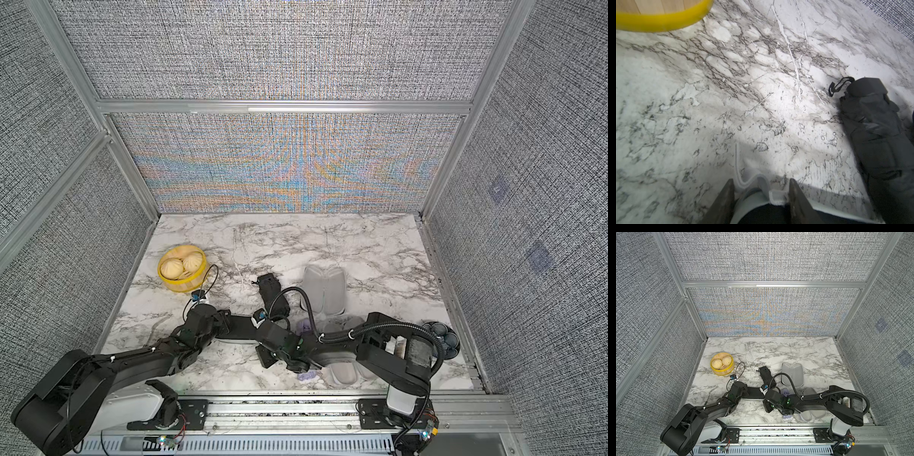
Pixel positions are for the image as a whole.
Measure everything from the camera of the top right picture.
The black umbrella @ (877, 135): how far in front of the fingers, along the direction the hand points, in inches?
1.9 in
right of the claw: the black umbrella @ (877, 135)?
Yep
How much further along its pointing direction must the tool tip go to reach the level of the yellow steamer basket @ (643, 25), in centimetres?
6.4 cm
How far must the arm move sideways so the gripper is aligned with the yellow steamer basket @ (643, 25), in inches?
Left 3.8 in
